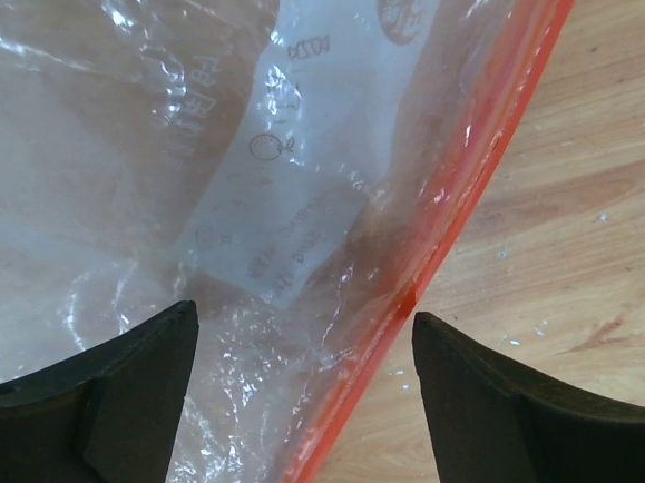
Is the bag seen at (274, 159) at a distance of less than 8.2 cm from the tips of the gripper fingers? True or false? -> true
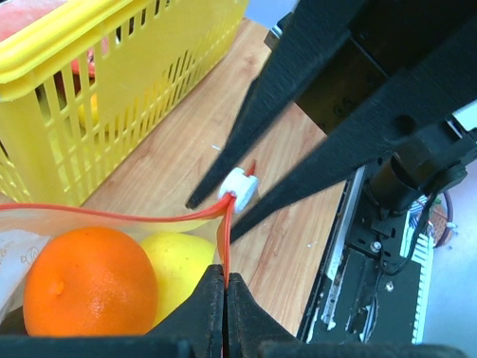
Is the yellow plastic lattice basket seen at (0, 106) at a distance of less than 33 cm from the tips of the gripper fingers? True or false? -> true
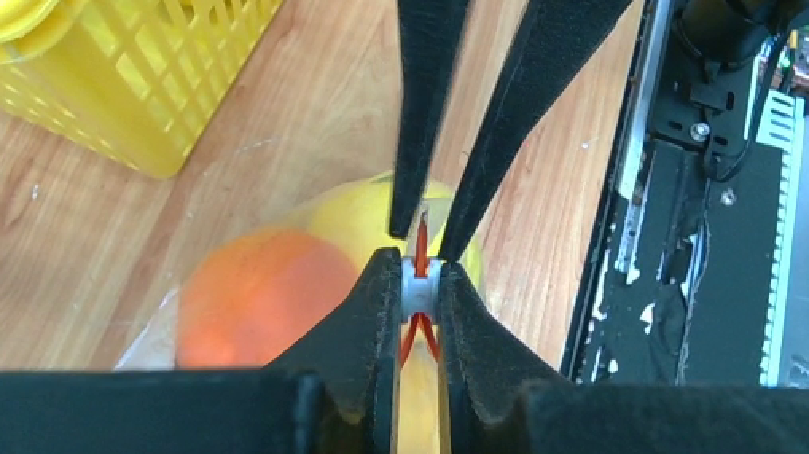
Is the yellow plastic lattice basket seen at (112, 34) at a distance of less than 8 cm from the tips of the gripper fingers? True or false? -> false
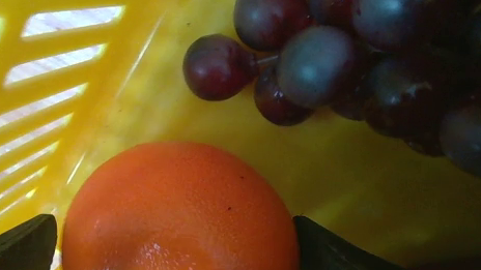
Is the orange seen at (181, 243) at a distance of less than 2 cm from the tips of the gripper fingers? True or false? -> false
